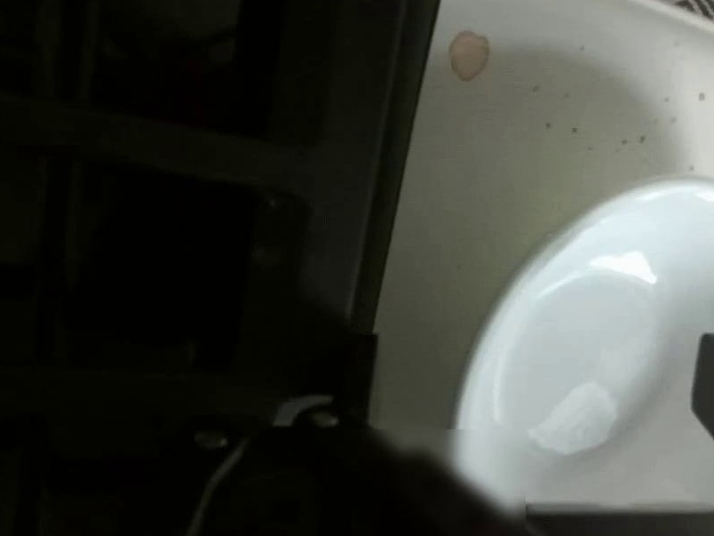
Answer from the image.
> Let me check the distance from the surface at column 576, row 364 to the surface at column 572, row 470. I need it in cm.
around 3.9 cm
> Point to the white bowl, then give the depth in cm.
column 600, row 316, 20.6 cm
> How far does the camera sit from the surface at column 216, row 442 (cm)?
around 11.7 cm
